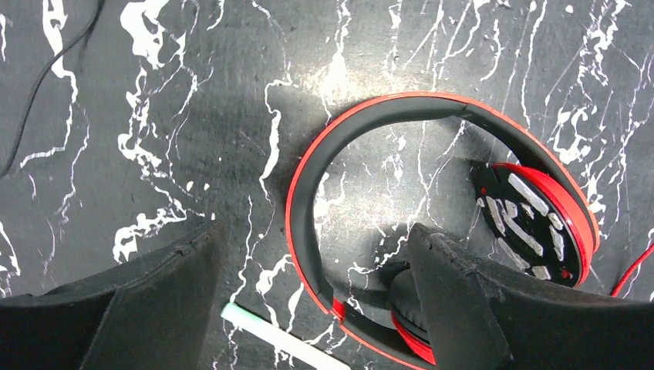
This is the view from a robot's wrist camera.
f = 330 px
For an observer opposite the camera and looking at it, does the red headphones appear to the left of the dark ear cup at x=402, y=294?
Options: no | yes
yes
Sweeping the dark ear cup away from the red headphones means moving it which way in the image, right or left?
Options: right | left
left
